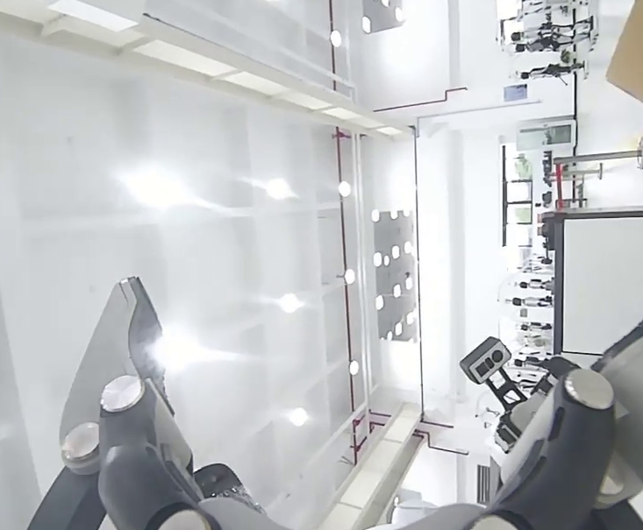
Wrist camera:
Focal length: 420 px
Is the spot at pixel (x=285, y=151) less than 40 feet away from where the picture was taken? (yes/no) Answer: Yes
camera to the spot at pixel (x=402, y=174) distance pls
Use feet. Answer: 19.3
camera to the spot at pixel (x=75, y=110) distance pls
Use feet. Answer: 10.7
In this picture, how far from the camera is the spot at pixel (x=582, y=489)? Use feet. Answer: 0.2
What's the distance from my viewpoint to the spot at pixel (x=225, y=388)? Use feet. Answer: 13.8
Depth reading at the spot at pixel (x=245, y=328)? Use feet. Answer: 14.5
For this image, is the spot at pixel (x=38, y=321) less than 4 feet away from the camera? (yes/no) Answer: No
